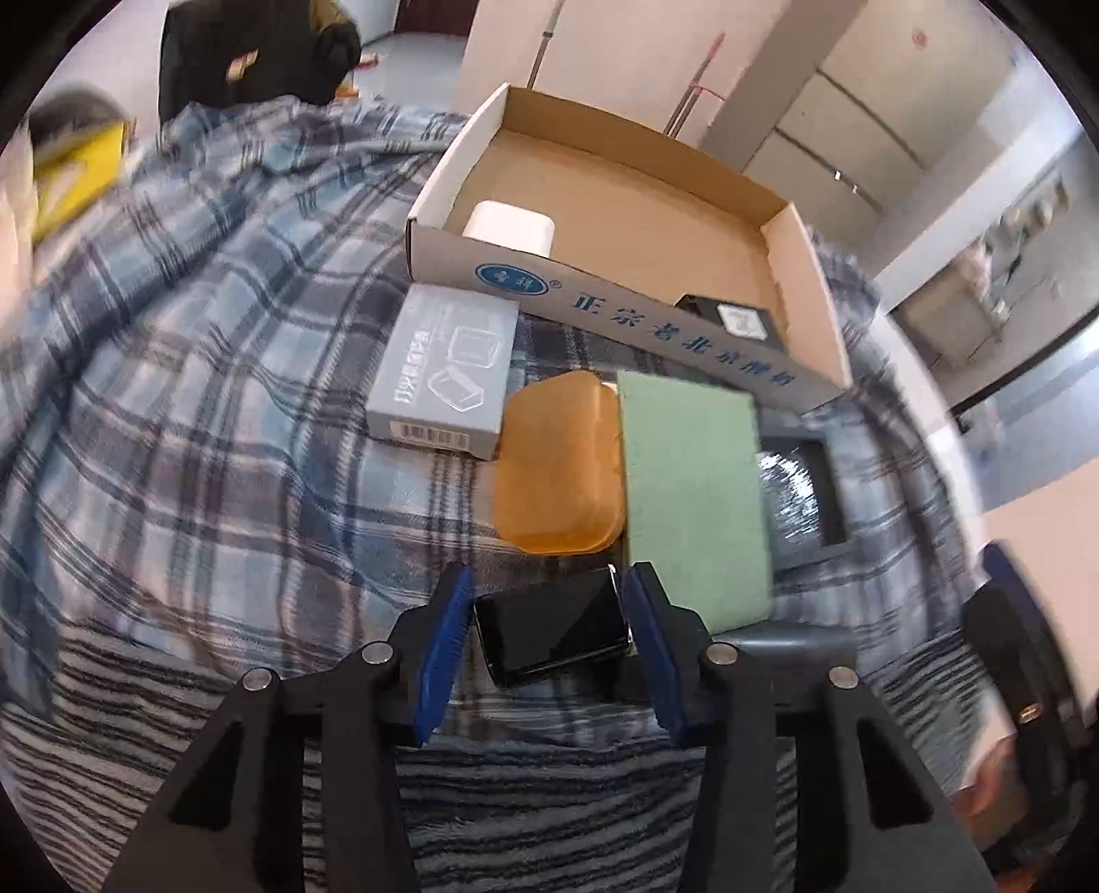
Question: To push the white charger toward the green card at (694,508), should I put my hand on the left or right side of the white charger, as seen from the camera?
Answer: left

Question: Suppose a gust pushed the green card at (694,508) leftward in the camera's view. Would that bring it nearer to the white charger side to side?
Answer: yes

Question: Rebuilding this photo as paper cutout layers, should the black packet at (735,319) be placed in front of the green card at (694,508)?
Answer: no

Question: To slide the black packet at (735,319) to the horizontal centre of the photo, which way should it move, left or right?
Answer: left

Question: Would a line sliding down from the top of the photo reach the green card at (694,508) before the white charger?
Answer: no

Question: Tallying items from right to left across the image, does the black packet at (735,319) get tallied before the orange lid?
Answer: yes

